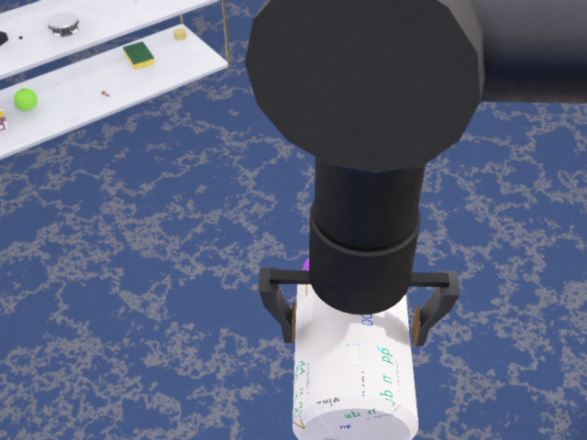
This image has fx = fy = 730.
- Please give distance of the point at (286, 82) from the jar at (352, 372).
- Approximately 23.8 cm.
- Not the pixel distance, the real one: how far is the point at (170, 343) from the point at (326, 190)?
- Approximately 129.6 cm.
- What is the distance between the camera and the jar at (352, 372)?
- Approximately 49.3 cm.
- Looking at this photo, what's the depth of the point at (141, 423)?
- Approximately 150.4 cm.
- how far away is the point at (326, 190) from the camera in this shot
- Approximately 41.4 cm.
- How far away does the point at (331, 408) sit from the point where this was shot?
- Approximately 48.5 cm.
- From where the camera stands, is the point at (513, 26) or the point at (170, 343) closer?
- The point at (513, 26).
